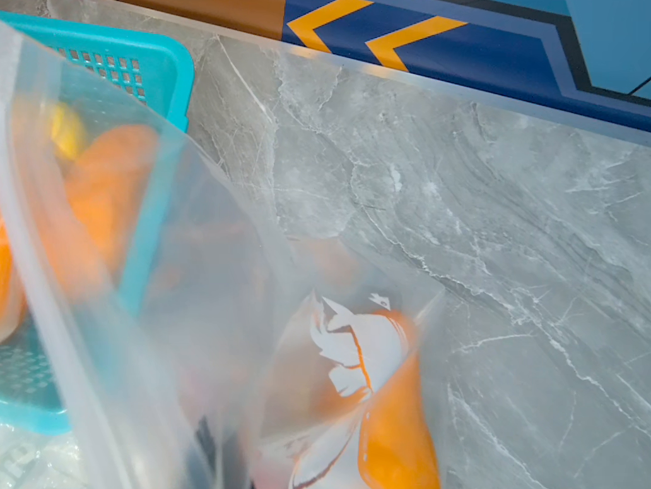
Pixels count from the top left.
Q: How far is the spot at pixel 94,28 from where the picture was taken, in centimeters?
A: 28.5 cm
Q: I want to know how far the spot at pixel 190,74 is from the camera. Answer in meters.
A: 0.288 m
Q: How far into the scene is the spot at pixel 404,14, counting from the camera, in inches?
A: 16.2 in
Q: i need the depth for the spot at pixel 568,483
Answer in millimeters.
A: 370 mm
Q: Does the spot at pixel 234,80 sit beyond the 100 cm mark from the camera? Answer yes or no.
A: no
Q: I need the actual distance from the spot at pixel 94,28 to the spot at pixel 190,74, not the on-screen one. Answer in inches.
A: 3.5 in
